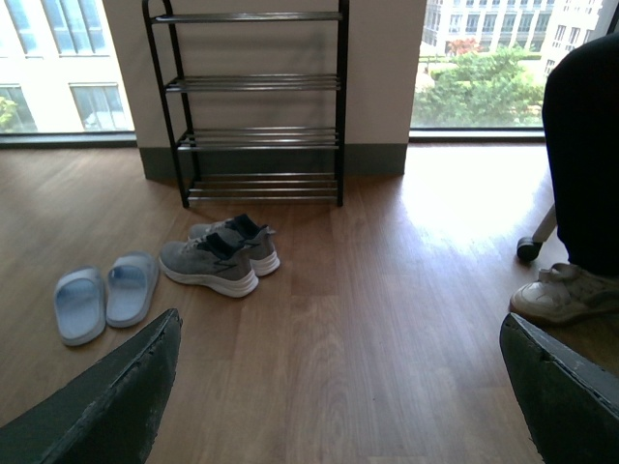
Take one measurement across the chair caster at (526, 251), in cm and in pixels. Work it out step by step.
Actual size ≈ 6.2 cm
Edges: (523, 261), (532, 238)
Size in pixels = √((532 − 523)² + (261 − 238)²) = 25 px
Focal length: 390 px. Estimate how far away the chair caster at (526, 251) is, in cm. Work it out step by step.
Depth = focal length × actual size ÷ size in pixels = 390 × 6.2 ÷ 25 = 96.7 cm
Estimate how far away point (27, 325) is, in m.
0.80
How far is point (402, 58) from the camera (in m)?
1.18
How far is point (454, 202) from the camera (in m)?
1.25
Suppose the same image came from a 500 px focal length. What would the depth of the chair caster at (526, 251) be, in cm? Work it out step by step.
Depth = focal length × actual size ÷ size in pixels = 500 × 6.2 ÷ 25 = 124.0 cm
